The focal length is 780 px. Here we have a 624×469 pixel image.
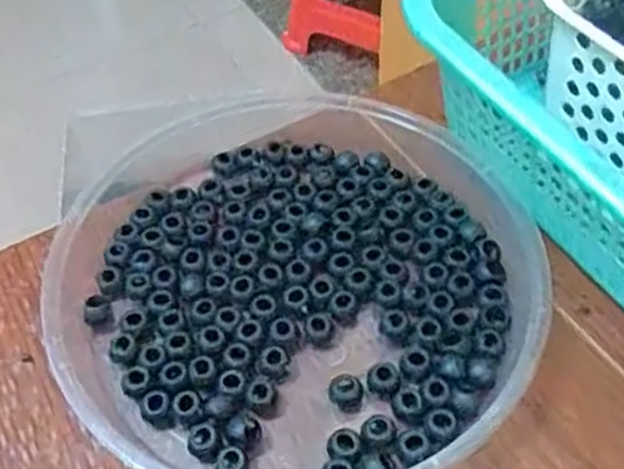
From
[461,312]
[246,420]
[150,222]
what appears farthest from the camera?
[150,222]

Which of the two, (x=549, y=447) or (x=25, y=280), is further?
(x=25, y=280)

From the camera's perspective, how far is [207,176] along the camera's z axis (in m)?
0.453

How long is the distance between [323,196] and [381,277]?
0.062 m

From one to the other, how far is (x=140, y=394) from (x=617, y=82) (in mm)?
263

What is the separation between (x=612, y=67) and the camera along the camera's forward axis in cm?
36.3

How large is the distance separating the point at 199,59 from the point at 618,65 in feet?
4.797

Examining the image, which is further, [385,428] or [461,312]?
[461,312]

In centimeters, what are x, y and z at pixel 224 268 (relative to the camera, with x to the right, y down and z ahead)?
(-4.5, 1.7, 40.5)

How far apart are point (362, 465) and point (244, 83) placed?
58.26 inches

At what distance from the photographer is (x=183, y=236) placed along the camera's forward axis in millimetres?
424

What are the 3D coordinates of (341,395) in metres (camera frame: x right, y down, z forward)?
(0.013, 0.073, 0.365)

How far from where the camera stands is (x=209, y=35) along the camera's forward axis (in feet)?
5.502

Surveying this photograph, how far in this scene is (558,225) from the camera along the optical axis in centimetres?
40.9

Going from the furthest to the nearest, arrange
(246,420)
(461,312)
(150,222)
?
(150,222), (461,312), (246,420)

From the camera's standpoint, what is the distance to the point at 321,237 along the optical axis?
41.8cm

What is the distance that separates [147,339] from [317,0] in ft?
3.625

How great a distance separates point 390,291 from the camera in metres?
0.396

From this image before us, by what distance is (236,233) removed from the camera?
0.420 m

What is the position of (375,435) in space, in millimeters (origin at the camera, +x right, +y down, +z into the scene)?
(27, 87, 349)

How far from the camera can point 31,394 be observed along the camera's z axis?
1.244ft

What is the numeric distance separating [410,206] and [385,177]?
0.025 metres

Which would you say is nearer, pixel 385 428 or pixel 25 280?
pixel 385 428
